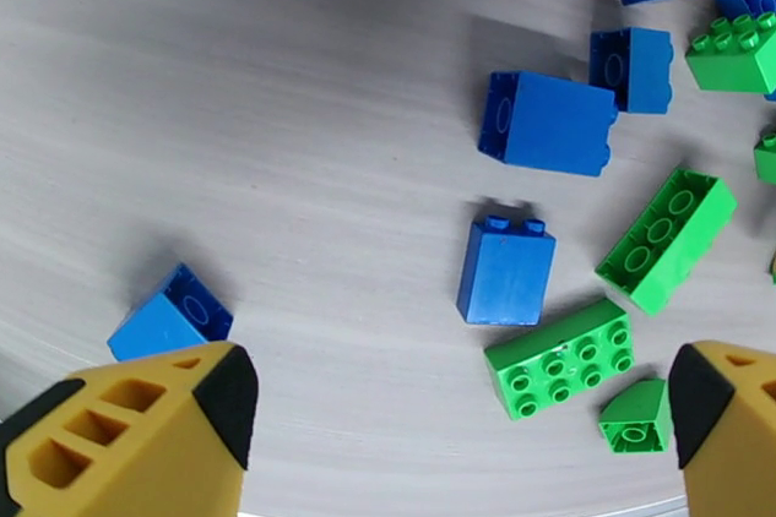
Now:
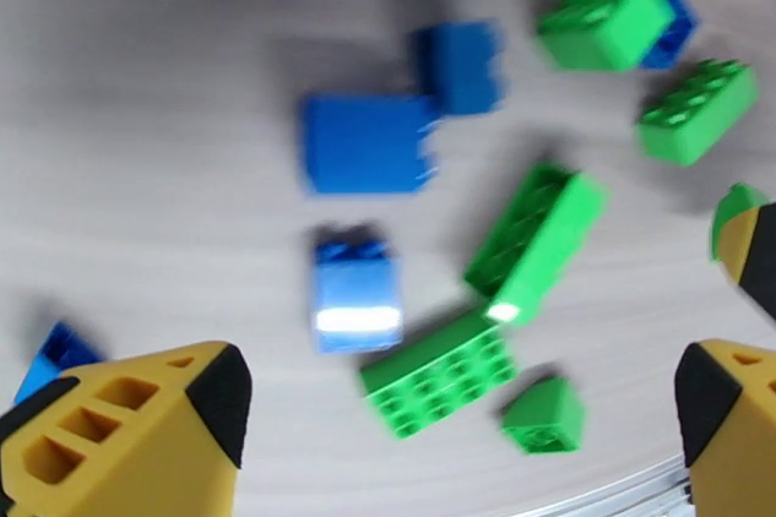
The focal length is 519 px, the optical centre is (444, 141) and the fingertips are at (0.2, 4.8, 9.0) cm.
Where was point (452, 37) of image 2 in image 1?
[637, 41]
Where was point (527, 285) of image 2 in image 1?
[659, 279]
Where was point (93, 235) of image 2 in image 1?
[246, 179]
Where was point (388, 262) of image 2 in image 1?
[547, 242]
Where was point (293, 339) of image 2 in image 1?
[436, 307]
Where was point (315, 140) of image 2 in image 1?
[513, 114]
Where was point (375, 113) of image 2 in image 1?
[571, 97]
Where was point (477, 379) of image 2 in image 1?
[598, 366]
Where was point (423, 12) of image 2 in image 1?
[603, 19]
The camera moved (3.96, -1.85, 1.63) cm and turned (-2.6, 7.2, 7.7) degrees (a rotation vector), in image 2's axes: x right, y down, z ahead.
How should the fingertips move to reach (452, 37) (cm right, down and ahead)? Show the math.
In image 1: (637, 41)
Lens distortion: too large to triangulate
Estimated depth ≈ 16.8 cm
Right of the camera = (x − centre x) × depth ÷ focal length = (452 − 444) × 16.8 ÷ 519 = 0.3 cm
Down from the camera = (y − centre y) × depth ÷ focal length = (37 − 141) × 16.8 ÷ 519 = -3.4 cm
Offset = (right, down, depth) − fingertips = (0.3, -3.4, 16.8) − (0.2, 4.8, 9.0) = (0.1, -8.2, 7.8) cm
Is that point where the fingertips would close? no
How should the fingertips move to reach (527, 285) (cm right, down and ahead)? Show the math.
In image 1: (659, 279)
Lens distortion: too large to triangulate
Estimated depth ≈ 19.1 cm
Right of the camera ≈ 3.2 cm
Down from the camera ≈ 5.5 cm
Offset = (right, down, depth) − fingertips = (3.2, 5.5, 19.1) − (0.2, 4.8, 9.0) = (3.0, 0.7, 10.1) cm
Is that point where the fingertips would close? no
